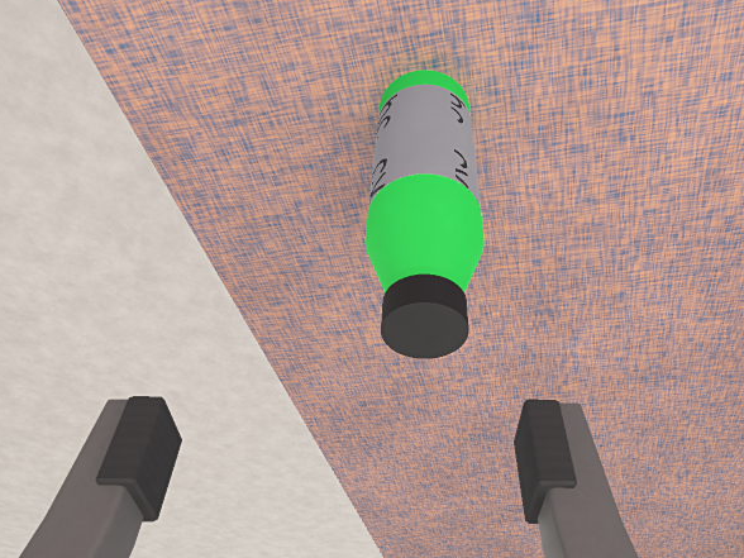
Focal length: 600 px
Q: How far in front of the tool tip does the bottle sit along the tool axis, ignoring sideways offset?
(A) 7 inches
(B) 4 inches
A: B
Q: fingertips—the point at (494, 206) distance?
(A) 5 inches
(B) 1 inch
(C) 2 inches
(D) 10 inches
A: D
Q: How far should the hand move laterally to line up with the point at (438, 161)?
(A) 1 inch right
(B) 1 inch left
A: A
